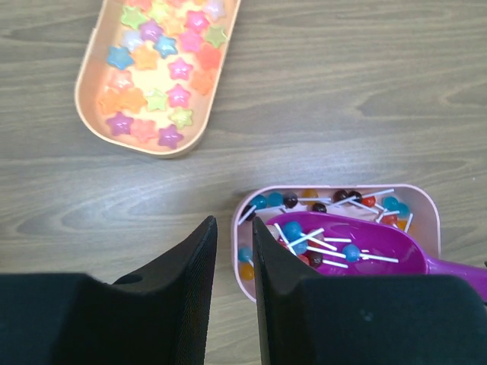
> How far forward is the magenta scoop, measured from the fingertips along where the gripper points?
1.5 inches.
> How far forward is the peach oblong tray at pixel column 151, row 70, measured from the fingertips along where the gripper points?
6.8 inches.
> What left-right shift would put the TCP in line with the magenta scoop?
Right 4.4 inches.
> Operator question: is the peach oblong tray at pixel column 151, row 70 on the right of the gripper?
No.
